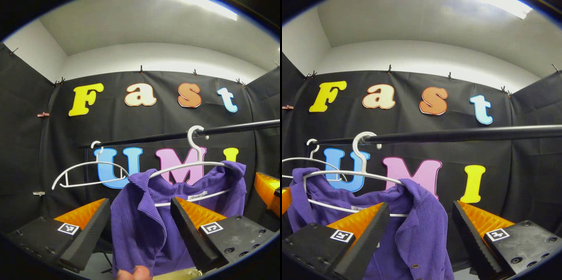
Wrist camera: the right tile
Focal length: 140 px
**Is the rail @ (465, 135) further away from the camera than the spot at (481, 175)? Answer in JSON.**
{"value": false}

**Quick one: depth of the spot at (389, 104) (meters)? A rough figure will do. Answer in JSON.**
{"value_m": 0.88}

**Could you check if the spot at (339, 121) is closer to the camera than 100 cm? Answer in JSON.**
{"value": true}

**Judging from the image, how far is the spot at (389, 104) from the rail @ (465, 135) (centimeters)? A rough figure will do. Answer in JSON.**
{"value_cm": 82}

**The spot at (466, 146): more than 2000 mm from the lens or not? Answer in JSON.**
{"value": false}

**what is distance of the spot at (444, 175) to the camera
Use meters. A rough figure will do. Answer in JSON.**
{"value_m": 0.79}

